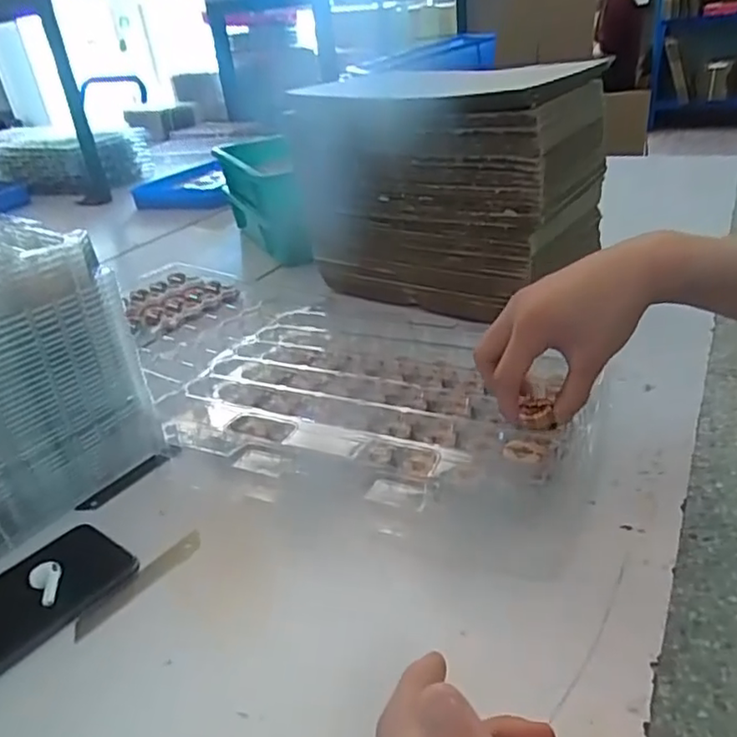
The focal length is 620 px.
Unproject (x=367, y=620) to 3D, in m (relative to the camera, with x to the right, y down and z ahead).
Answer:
(0.000, 0.157, 0.385)

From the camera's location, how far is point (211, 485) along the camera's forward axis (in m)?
0.51

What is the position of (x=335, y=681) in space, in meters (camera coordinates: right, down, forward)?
(-0.018, 0.177, 0.349)

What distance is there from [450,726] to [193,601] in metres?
0.27

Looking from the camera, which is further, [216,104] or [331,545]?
[216,104]

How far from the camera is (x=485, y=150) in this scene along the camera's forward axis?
0.61 m

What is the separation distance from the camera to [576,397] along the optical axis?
41.3 cm

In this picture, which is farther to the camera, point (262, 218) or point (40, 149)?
point (40, 149)

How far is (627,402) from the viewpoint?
21.56 inches

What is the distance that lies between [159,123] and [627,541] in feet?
7.24

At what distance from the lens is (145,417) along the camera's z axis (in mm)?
559

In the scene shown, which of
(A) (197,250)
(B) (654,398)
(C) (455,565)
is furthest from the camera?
(A) (197,250)

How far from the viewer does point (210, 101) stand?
96.78 inches

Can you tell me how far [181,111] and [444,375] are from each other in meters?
1.99

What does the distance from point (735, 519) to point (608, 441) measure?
1.11 m

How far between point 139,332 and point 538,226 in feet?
1.63

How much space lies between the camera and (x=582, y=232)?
0.78m

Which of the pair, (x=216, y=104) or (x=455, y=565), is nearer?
(x=455, y=565)

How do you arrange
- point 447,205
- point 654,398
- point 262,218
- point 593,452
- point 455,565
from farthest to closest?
1. point 262,218
2. point 447,205
3. point 654,398
4. point 593,452
5. point 455,565

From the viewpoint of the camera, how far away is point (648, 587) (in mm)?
373

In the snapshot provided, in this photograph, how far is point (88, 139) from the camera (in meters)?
1.40

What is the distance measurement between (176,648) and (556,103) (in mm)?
561

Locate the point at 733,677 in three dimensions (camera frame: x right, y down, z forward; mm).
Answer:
(643, 544, 1052)
